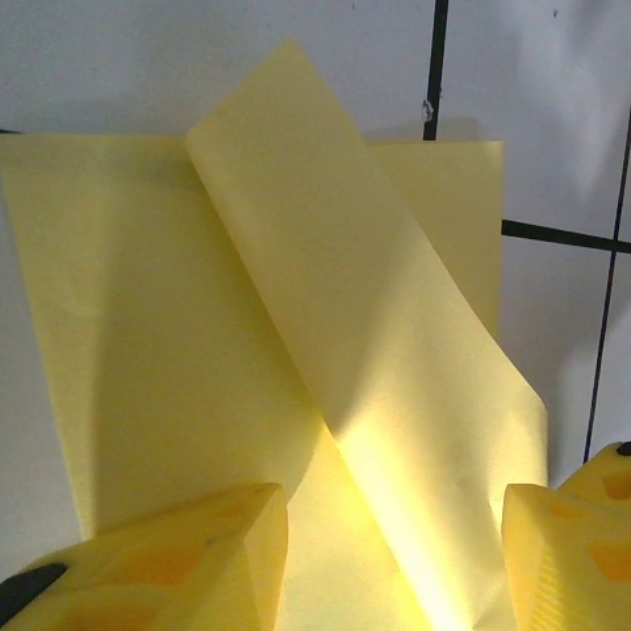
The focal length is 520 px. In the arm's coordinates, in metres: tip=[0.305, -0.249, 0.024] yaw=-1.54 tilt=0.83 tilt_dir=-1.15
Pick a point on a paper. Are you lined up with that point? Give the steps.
Paper: at (362, 342)
Spot straight below the gripper: (334, 477)
Error right in the picture ≈ 0.002 m
Error up in the picture ≈ 0.029 m
Picture right, in the arm's axes = (cos(yaw), sin(yaw)) = (cos(-1.54), sin(-1.54)) = (0.031, -1.000)
Picture up, in the arm's axes = (-sin(yaw), cos(yaw)) = (1.000, 0.031)
Move = error right · picture right + error up · picture up = 0.002 · (0.031, -1.000) + 0.029 · (1.000, 0.031) = (0.029, -0.001) m
Goal = tip + move = (0.305, -0.249) + (0.029, -0.001) = (0.334, -0.250) m
Distance to move = √(0.029² + (-0.001)²) = 0.029 m
Lined up (within 0.02 m)? 0.029 ≥ 0.02, so no
